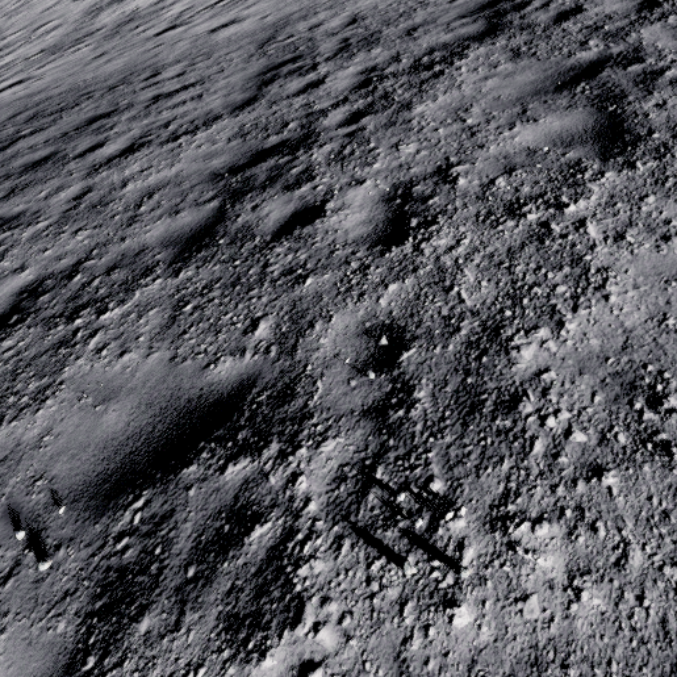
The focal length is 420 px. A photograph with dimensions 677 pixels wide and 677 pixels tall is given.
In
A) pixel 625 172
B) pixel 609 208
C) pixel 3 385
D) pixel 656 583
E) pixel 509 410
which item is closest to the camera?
pixel 656 583

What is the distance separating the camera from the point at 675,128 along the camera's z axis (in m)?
3.61

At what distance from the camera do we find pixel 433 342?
8.82ft

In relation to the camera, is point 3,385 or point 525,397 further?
point 3,385

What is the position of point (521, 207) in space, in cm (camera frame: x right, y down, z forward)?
(151, -108, 341)

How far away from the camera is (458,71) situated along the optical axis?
584cm

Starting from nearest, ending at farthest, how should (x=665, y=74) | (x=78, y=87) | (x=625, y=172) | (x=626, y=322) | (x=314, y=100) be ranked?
(x=626, y=322) < (x=625, y=172) < (x=665, y=74) < (x=314, y=100) < (x=78, y=87)

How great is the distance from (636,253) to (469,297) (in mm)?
1134

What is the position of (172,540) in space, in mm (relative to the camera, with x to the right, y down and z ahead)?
(-879, 1082, 2282)

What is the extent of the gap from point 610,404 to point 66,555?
3060mm

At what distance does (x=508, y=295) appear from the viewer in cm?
280

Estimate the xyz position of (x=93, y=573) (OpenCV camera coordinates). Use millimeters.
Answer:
(-1296, 1253, 2288)

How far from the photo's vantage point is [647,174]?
3278 millimetres

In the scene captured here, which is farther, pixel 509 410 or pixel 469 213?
pixel 469 213

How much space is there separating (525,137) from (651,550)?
151 inches

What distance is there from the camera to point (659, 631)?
5.00 ft

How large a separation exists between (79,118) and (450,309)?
34.1ft

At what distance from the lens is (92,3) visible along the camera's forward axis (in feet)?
64.7

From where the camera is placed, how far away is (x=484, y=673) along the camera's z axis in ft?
5.19

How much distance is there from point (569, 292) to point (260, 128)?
17.4ft

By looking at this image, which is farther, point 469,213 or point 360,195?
point 360,195

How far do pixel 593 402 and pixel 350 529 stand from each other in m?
1.40

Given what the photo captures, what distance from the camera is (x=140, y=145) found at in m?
7.19
